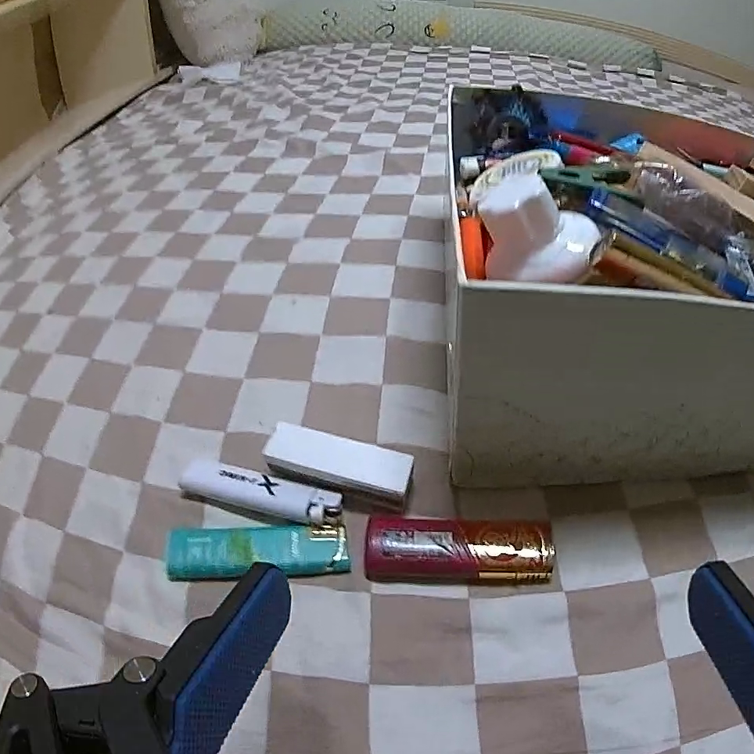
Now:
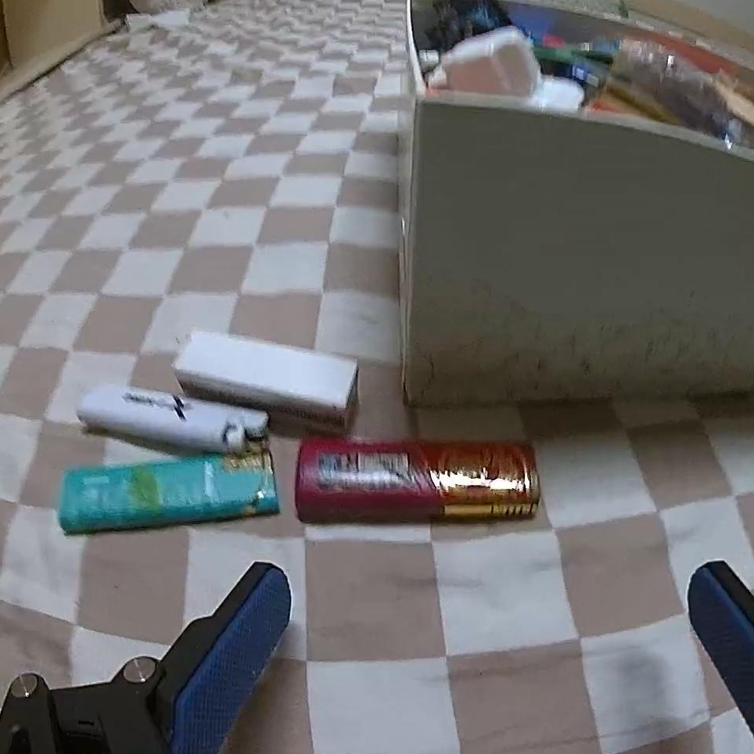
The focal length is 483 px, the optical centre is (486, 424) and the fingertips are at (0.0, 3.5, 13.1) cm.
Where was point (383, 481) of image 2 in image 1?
[432, 550]
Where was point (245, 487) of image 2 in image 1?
[325, 552]
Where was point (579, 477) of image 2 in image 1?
[588, 549]
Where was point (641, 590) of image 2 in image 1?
[631, 640]
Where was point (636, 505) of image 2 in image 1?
[632, 573]
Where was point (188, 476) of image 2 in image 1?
[277, 540]
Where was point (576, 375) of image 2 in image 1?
[588, 467]
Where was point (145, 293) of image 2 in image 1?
[227, 375]
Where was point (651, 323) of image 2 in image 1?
[650, 427]
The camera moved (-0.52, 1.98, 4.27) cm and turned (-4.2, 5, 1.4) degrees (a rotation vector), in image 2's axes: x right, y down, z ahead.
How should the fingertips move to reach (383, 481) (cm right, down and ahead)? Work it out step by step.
Same point in image 1: (432, 550)
Lens distortion: too large to triangulate
Depth: about 13.7 cm
Right of the camera = (x - centre x) * depth / focal length = (383 - 486) * 13.7 / 483 = -2.9 cm
Down from the camera = (y - centre y) * depth / focal length = (481 - 424) * 13.7 / 483 = 1.6 cm
Offset = (right, down, depth) - fingertips = (-2.9, 1.6, 13.7) - (0.0, 3.5, 13.1) = (-2.9, -1.9, 0.6) cm
Between the fingers? maybe
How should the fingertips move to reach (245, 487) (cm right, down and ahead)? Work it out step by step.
Same point in image 1: (325, 552)
Lens distortion: too large to triangulate
Depth: about 13.0 cm
Right of the camera: about -7.2 cm
Down from the camera: about 1.9 cm
Offset = (right, down, depth) - fingertips = (-7.2, 1.9, 13.0) - (0.0, 3.5, 13.1) = (-7.2, -1.6, -0.1) cm
Between the fingers? no
